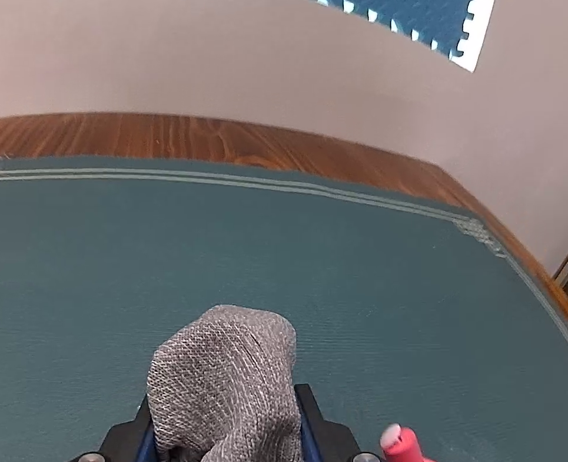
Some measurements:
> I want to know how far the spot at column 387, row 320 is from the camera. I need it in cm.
The depth is 24.3 cm.
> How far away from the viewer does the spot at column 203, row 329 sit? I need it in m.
Close to 0.102 m.
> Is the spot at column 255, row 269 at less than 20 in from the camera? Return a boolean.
true
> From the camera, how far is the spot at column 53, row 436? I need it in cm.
Somewhere near 11.2 cm.
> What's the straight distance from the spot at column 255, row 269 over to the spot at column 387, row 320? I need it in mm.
100 mm
